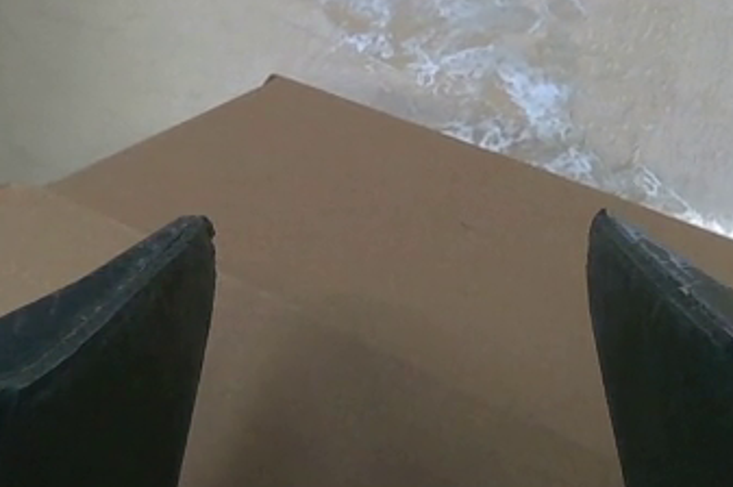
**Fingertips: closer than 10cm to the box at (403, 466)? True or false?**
True

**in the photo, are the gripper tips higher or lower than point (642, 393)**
Higher

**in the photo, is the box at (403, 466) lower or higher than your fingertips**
Lower

